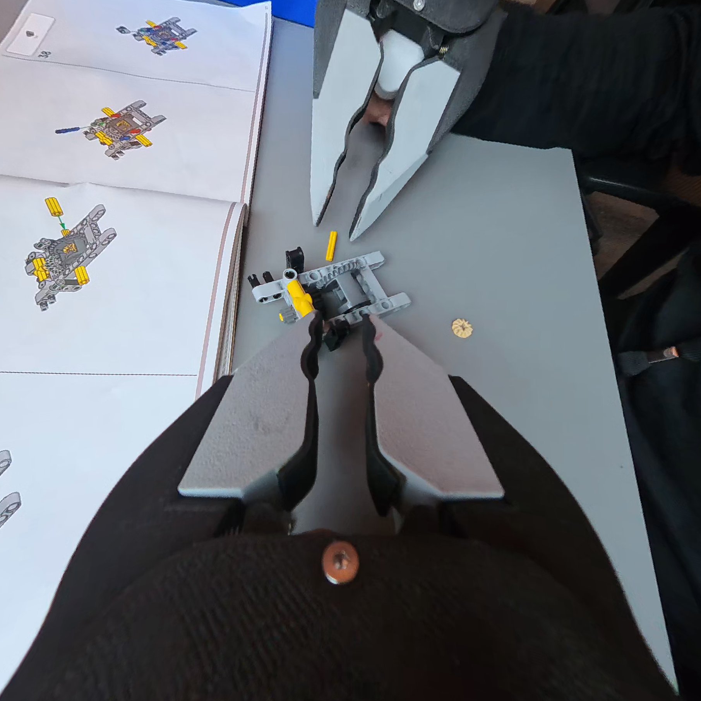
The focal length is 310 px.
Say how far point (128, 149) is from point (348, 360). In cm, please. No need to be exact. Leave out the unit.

21

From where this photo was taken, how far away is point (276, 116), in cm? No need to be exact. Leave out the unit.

25

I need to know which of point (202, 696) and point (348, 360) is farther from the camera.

point (348, 360)

